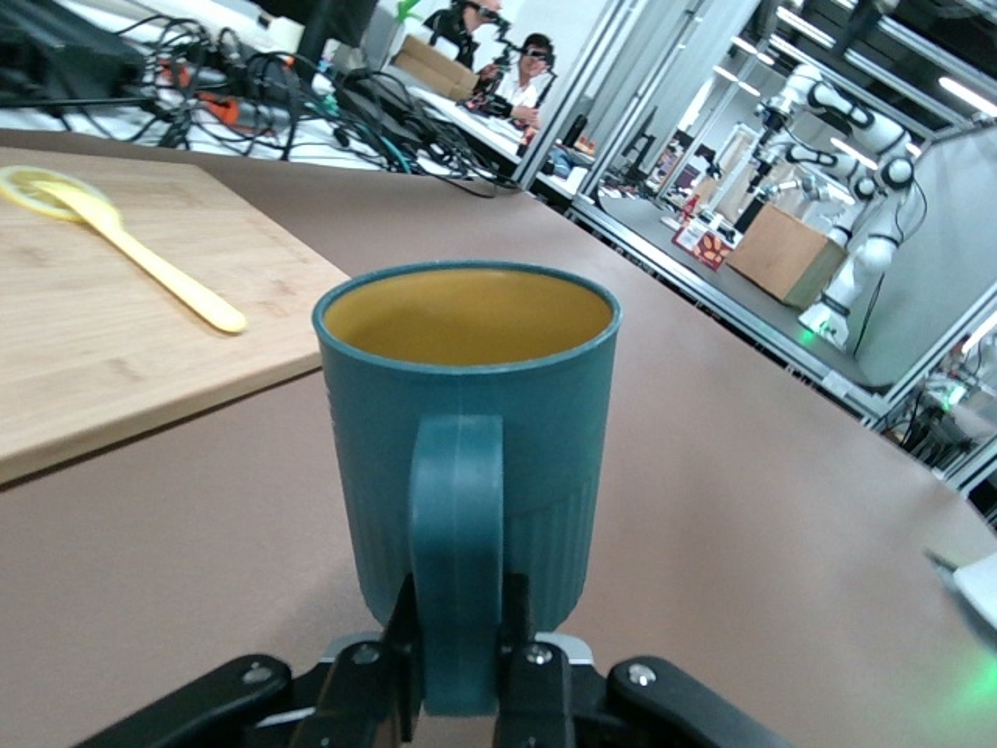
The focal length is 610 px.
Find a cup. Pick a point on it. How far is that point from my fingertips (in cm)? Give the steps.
Where the fingertips would meet: at (465, 608), depth ~ 16.4 cm
Cup: at (469, 370), depth ~ 12.6 cm
Forward = object depth - fingertip depth = 12.6 - 16.4 = -3.8 cm
Right of the fingertips ~ 0.3 cm
Down from the fingertips ~ -6.4 cm
Total distance = sqrt(forward**2 + right**2 + down**2) = sqrt((-3.8)**2 + 0.3**2 + (-6.4)**2) = 7.4 cm
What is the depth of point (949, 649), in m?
0.574
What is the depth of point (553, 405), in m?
0.133
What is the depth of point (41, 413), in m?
0.242
